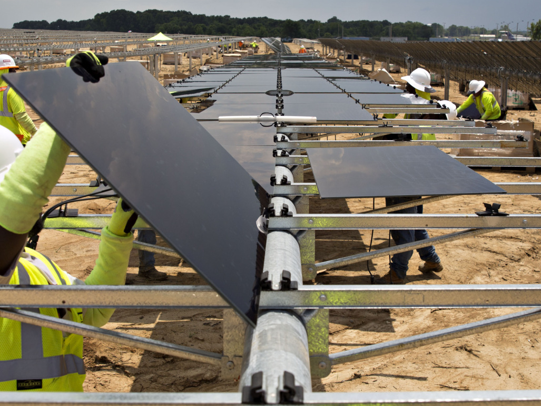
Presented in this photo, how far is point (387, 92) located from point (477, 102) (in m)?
1.82

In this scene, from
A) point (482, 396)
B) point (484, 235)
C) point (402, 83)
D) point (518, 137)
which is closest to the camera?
point (482, 396)

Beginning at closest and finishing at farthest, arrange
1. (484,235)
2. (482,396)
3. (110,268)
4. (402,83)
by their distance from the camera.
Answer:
(482,396) < (110,268) < (484,235) < (402,83)

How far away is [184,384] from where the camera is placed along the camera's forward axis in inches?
192

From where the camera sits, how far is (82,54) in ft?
5.39

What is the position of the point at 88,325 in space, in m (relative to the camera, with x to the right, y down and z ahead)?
(-0.63, 0.43, 2.11)

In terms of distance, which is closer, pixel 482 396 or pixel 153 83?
pixel 482 396

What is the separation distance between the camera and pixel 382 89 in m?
9.72

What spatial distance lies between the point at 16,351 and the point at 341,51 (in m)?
61.7

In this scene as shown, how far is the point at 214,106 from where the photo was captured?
7279 mm

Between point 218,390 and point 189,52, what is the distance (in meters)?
36.4

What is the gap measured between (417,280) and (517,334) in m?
1.37

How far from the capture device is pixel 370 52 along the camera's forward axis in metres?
42.3

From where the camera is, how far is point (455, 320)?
5.88 m

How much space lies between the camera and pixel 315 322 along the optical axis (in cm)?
265

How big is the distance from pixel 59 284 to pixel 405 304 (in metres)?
1.28

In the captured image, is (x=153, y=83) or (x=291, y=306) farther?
(x=153, y=83)

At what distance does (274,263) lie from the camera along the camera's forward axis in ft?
7.63

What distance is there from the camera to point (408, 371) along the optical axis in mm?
4884

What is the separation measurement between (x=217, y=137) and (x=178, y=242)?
355 centimetres

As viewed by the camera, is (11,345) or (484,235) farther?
(484,235)

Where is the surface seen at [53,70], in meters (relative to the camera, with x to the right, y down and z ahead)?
(-0.59, -0.36, 1.64)

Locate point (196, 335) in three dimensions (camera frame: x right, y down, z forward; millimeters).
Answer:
(-693, 1238, 5653)
